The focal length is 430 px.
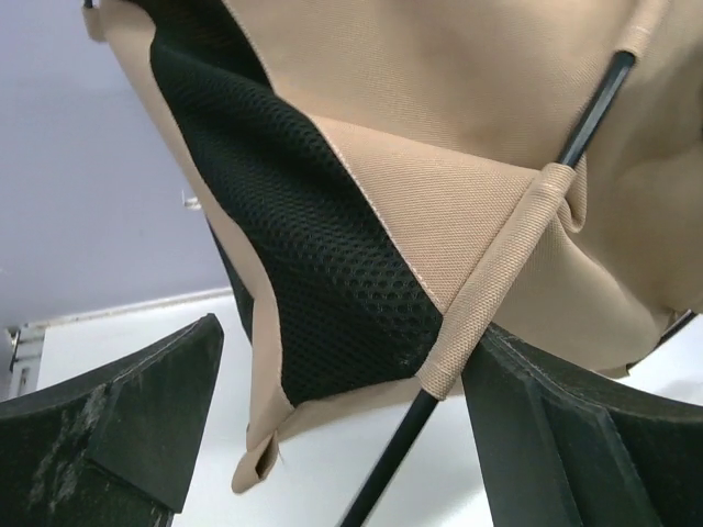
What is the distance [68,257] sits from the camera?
1.840 ft

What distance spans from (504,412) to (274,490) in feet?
1.56

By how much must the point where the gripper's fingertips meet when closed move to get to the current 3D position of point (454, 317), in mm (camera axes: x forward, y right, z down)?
(-36, 33, -6)

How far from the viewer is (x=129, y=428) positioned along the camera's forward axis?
0.300 feet

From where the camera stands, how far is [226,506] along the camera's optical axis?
48.2cm

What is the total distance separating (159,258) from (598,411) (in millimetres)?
633

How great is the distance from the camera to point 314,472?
51.8 cm

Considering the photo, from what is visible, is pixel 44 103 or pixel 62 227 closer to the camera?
pixel 44 103

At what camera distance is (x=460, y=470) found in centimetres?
53.9

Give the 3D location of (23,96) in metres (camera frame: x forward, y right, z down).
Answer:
(0.413, -0.321, -0.167)

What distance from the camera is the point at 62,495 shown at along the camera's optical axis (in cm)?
7.1

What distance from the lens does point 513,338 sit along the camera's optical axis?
112 millimetres

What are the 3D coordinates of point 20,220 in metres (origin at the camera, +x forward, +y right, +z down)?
(0.502, -0.394, -0.057)

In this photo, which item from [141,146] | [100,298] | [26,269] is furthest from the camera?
[100,298]

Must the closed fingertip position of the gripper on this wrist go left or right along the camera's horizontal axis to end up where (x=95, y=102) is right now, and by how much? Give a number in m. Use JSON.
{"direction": "left", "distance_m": 0.260}

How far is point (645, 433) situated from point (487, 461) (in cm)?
6.9

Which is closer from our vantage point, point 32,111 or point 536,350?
point 536,350

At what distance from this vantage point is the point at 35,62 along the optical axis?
39.6 centimetres

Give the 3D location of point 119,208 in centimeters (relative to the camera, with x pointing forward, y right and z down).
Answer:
(53.3, -29.3, -7.6)

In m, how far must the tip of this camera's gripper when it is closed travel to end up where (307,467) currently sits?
0.44

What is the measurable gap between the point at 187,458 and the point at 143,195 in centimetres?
48.3

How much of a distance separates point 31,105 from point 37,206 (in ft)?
0.42

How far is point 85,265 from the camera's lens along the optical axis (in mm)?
578

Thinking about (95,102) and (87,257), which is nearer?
(95,102)

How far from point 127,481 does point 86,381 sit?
24 millimetres

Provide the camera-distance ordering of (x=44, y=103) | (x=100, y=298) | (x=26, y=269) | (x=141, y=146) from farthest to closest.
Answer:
(x=100, y=298)
(x=26, y=269)
(x=141, y=146)
(x=44, y=103)

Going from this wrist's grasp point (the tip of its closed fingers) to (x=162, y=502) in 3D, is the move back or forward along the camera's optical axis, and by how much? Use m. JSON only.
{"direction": "back", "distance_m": 0.043}
